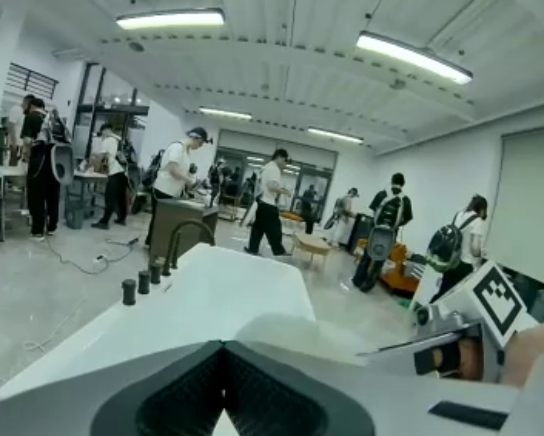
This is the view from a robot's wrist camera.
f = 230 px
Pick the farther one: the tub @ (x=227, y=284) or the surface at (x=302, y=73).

The surface at (x=302, y=73) sits farther back.

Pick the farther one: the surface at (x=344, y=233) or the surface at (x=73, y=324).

The surface at (x=344, y=233) sits farther back.

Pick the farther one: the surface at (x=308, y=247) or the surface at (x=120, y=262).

The surface at (x=308, y=247) sits farther back.

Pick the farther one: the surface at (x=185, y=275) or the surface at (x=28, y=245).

The surface at (x=28, y=245) sits farther back.

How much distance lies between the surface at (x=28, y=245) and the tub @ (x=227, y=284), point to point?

Looks like 222 cm.

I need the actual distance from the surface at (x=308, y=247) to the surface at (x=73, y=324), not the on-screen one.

roughly 298 cm

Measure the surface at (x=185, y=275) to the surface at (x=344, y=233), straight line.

Around 504 cm.

